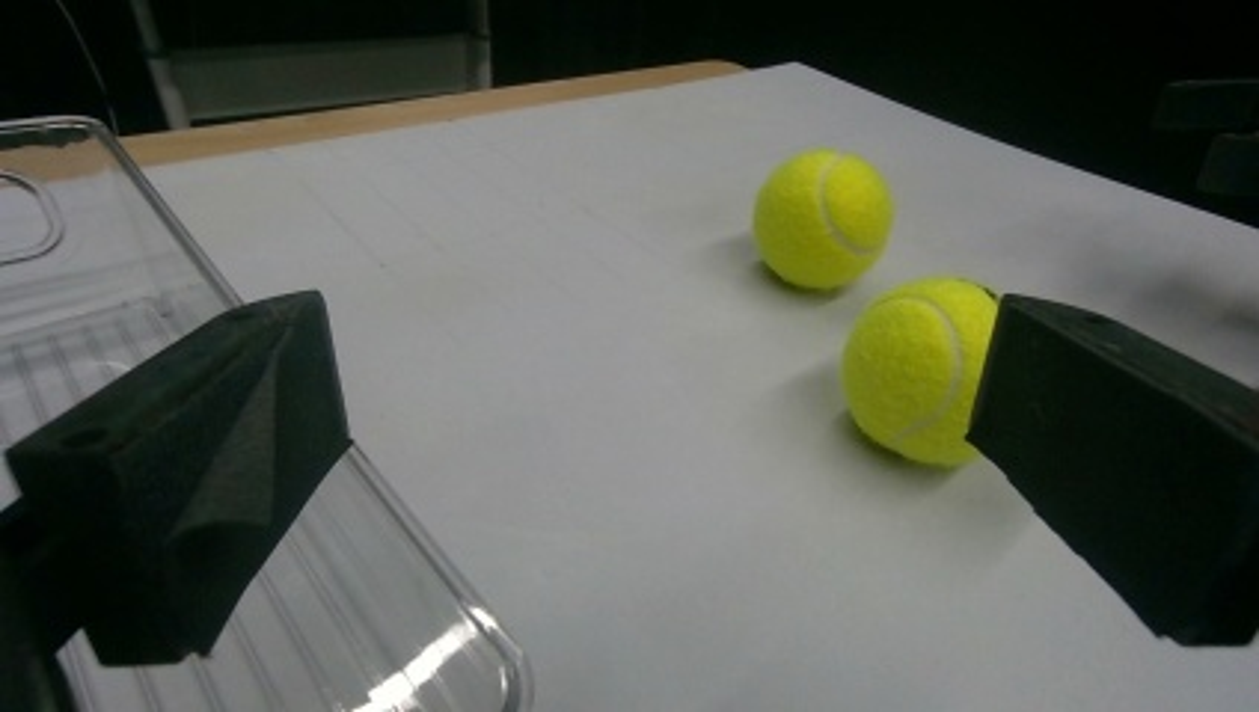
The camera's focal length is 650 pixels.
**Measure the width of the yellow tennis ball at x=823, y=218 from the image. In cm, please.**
6.3

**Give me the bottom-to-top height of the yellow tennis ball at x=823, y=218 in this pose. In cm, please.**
6.3

